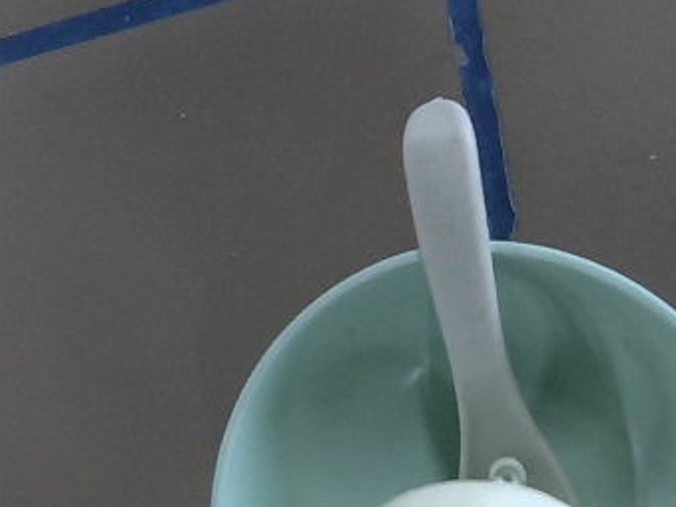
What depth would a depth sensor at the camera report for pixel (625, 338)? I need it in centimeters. around 22 centimeters
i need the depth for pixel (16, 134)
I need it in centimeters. around 33 centimeters
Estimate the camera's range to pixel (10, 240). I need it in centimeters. around 33 centimeters
